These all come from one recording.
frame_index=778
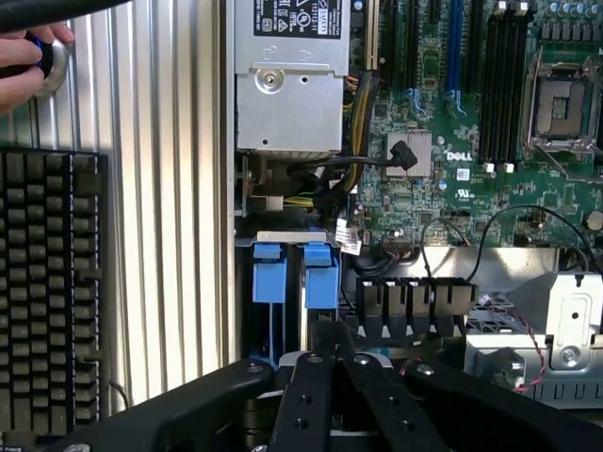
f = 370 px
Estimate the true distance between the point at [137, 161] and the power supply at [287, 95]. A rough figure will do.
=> Approximately 9 inches
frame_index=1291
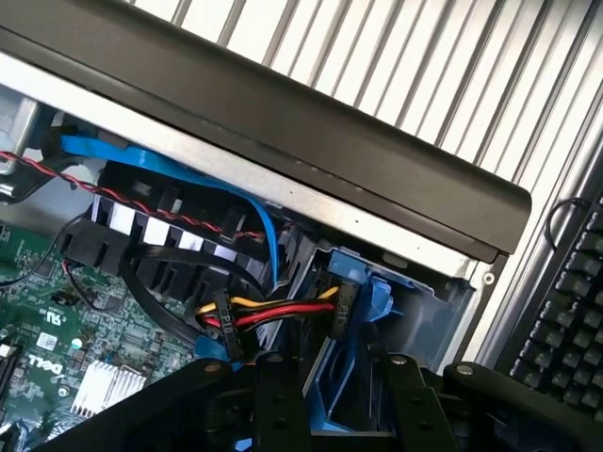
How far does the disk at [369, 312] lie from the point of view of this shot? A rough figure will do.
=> Approximately 8 inches
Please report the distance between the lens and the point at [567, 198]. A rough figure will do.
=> Approximately 13 inches
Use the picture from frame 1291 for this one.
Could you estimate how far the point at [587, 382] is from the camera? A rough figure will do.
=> Approximately 13 inches
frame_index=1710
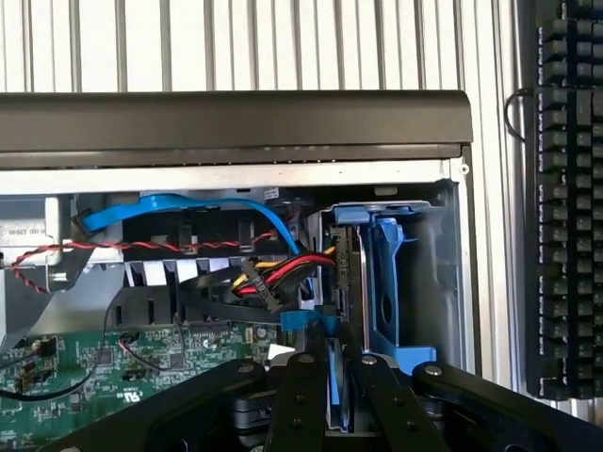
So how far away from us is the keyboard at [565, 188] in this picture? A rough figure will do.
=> Approximately 13 inches
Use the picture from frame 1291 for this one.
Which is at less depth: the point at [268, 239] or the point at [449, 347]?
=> The point at [449, 347]
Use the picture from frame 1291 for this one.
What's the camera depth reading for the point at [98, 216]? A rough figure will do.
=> Approximately 8 inches
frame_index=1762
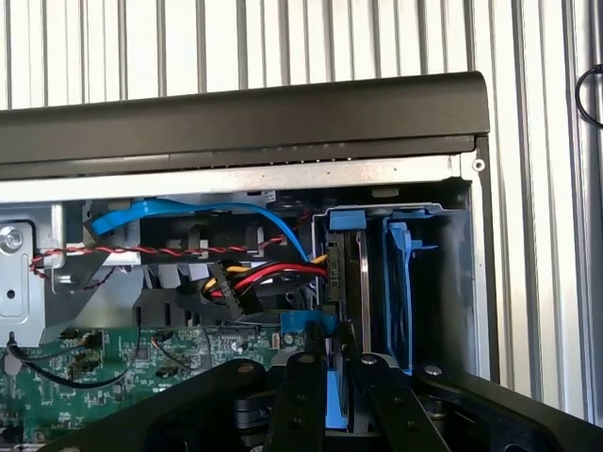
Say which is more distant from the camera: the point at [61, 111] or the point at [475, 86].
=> The point at [61, 111]
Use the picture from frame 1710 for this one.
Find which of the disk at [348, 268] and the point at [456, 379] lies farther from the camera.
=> The disk at [348, 268]
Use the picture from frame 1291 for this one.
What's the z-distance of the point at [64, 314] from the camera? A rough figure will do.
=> Approximately 12 inches
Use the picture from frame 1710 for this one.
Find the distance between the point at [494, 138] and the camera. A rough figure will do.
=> Approximately 15 inches
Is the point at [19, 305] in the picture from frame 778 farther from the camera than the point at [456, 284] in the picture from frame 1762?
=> Yes
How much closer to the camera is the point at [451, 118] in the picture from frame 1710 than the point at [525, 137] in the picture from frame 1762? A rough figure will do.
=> 5 inches
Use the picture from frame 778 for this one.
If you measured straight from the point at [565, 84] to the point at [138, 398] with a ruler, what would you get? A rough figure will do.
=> Approximately 22 inches
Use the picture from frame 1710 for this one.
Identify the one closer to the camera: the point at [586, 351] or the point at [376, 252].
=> The point at [376, 252]
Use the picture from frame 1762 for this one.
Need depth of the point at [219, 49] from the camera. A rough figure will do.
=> Approximately 14 inches
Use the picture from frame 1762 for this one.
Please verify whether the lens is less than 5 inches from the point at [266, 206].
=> No
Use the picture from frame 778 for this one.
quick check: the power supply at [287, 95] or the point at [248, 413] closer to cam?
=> The point at [248, 413]
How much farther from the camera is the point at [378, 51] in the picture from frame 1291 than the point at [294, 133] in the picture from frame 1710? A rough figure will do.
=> 6 inches
